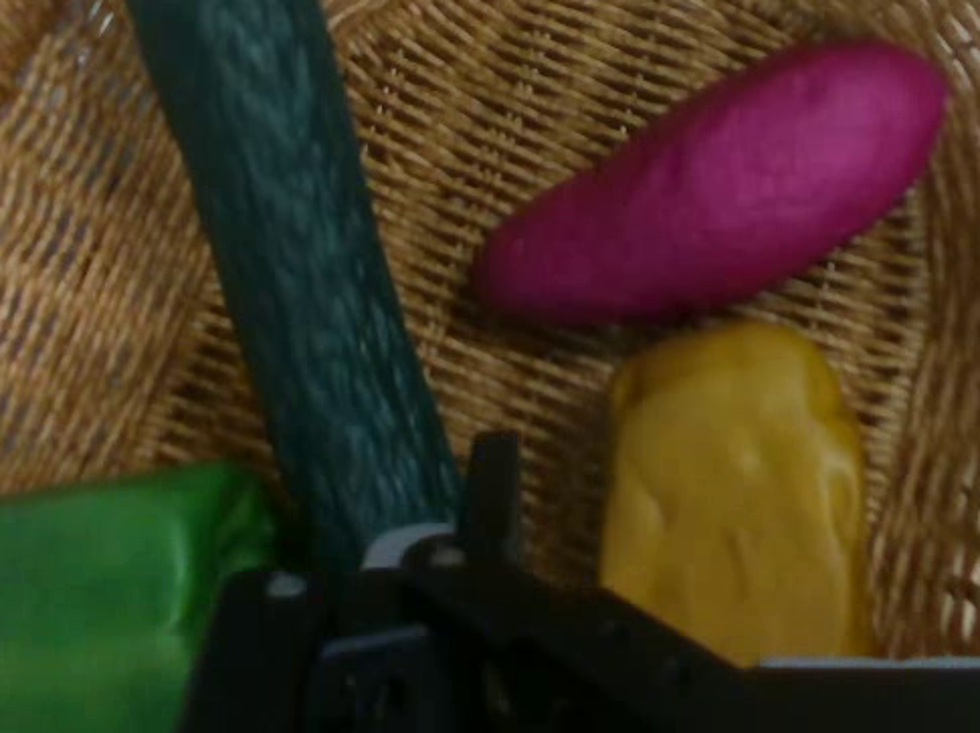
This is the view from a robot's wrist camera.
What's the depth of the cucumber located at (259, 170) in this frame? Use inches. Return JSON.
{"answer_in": 9.2}
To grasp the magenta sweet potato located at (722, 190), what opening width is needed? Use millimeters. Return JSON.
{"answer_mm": 45}
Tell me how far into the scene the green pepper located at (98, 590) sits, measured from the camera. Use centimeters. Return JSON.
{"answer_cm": 23.6}
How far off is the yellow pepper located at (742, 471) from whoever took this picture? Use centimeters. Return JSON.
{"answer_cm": 23.8}
